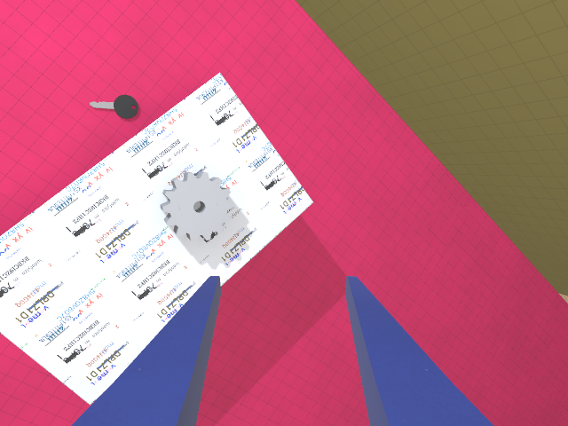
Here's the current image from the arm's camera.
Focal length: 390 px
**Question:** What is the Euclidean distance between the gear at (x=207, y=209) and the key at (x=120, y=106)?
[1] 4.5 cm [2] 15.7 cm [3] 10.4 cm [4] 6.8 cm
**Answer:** 2

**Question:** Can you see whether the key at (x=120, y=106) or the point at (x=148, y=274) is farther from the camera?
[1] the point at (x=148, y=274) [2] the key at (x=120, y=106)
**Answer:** 2

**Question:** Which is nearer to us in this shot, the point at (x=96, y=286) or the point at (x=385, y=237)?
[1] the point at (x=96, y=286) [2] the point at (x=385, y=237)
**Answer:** 1

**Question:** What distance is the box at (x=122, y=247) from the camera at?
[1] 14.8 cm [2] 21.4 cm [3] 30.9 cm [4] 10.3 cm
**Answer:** 3

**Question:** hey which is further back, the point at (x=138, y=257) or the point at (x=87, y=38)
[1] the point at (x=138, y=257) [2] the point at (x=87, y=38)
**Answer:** 2

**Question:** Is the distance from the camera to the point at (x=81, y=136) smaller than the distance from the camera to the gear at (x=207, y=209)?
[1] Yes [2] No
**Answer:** 2

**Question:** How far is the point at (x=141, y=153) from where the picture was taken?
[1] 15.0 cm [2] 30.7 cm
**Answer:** 2

